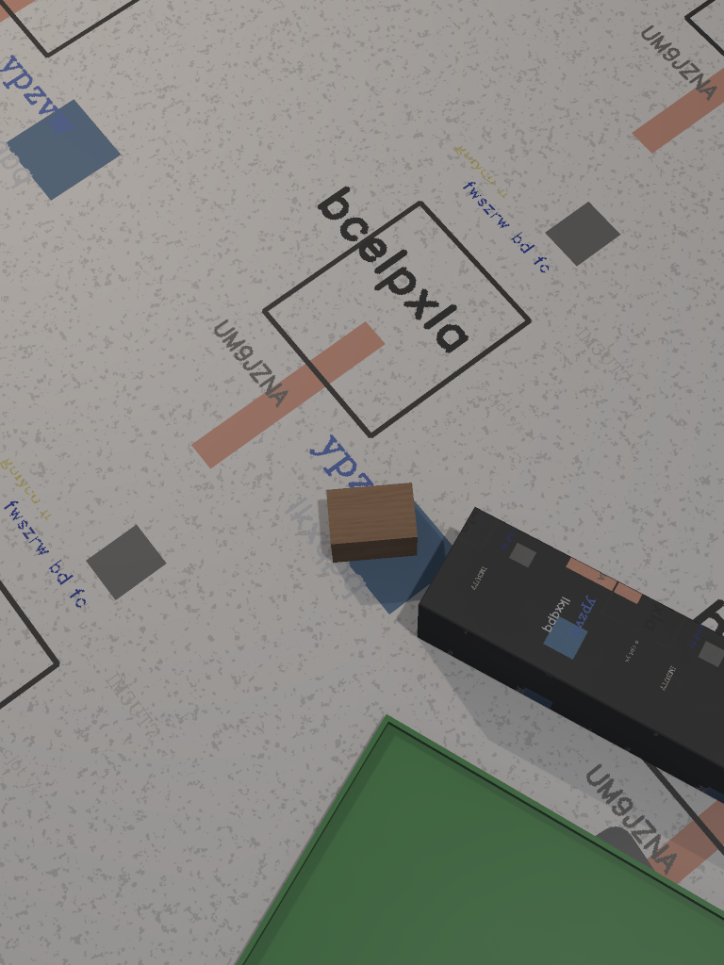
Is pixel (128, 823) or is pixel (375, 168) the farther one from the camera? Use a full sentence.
Depth comparison of pixel (128, 823) and pixel (375, 168): the farther is pixel (375, 168).
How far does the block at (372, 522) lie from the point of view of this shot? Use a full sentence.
The distance between the camera and the block at (372, 522) comes out to 90 centimetres.
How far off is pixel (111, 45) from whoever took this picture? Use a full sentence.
The distance between the lens and pixel (111, 45) is 106 centimetres.
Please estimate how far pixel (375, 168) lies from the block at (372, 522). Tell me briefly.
Straight-line distance, pixel (375, 168) to the block at (372, 522): 26 centimetres.
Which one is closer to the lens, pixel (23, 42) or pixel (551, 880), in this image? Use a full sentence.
Of pixel (551, 880) and pixel (23, 42), the one nearer the lens is pixel (551, 880).
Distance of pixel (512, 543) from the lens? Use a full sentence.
Pixel (512, 543) has a depth from the camera of 85 centimetres.
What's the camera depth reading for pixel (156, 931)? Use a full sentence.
Relative to the camera, pixel (156, 931) sits at a depth of 85 centimetres.
